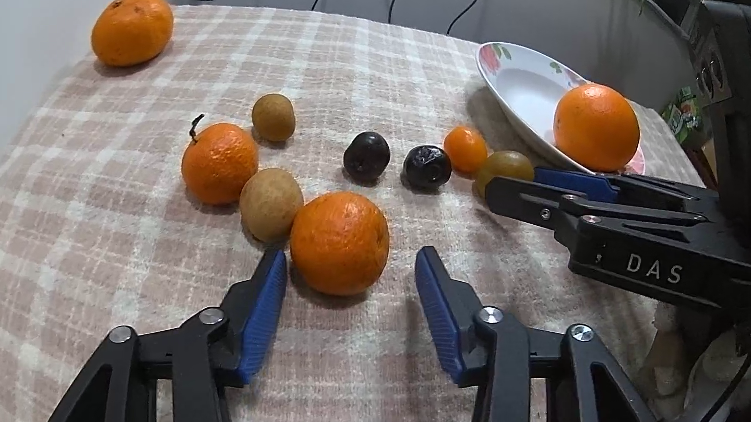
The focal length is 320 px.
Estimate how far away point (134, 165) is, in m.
0.142
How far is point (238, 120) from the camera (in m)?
0.179
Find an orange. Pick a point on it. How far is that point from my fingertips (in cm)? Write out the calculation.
Where the fingertips would meet: at (351, 255), depth ≈ 13.1 cm
Orange: at (338, 233), depth ≈ 10.4 cm
Forward = object depth − fingertip depth = 10.4 − 13.1 = -2.7 cm
Right of the fingertips ≈ -0.4 cm
Down from the fingertips ≈ -1.4 cm
Distance = √(forward² + right² + down²) = √((-2.7)² + (-0.4)² + (-1.4)²) = 3.1 cm
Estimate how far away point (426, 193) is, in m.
0.167
